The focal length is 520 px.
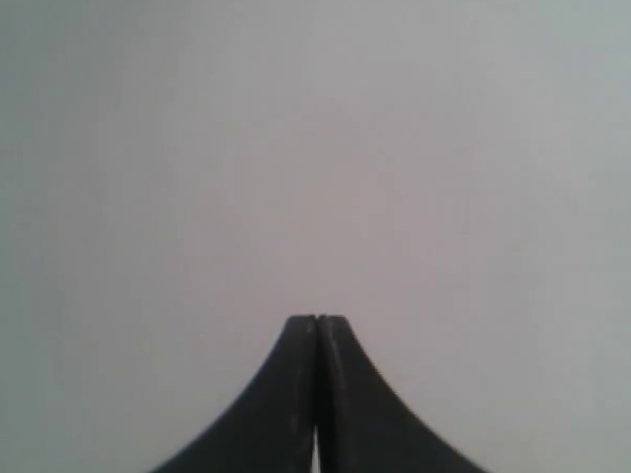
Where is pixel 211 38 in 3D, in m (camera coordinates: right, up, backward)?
(-0.120, 0.228, -0.591)

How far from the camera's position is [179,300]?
60.6cm

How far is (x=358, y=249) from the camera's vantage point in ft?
2.01

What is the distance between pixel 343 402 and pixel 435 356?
57.3 centimetres

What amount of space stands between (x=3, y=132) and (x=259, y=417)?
631 millimetres

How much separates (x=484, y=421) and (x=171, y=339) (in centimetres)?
38.2

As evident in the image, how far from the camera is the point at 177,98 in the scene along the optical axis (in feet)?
1.95

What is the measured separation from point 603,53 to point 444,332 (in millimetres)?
382

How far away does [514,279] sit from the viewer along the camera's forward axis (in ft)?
2.05

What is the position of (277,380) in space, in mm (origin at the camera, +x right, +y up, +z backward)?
(-6, -24, -88)

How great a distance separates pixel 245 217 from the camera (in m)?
0.60

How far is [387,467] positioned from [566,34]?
0.67 metres

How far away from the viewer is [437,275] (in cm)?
62.0

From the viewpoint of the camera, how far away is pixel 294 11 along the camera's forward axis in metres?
0.59

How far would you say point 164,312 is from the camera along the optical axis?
60.6 cm

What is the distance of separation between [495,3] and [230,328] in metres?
0.49

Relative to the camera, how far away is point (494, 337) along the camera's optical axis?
62.8cm

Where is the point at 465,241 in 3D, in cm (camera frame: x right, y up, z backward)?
(17.8, -0.6, -61.9)
